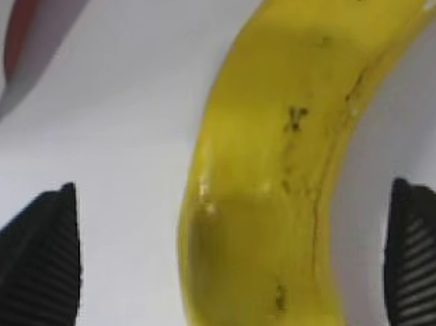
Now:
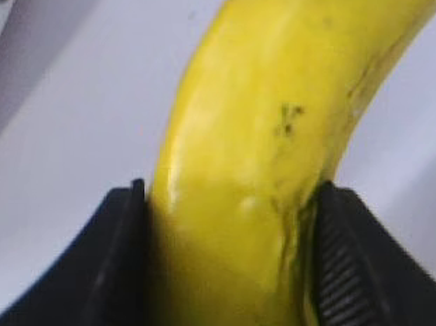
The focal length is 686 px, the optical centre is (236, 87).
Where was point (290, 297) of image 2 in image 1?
moved
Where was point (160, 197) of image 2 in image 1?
moved
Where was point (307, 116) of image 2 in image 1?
moved
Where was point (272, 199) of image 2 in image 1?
moved
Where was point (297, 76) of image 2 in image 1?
moved
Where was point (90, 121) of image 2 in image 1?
out of view
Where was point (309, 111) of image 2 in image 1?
moved
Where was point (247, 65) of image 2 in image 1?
moved
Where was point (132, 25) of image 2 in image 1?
out of view
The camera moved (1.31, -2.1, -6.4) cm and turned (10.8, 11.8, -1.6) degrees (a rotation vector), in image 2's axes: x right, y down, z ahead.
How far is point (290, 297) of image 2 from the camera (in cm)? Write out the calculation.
In image 1: it moved, so can't triangulate
Depth by eye ~ 10.8 cm
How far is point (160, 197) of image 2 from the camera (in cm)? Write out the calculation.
In image 1: it moved, so can't triangulate
Depth by eye ~ 10.9 cm
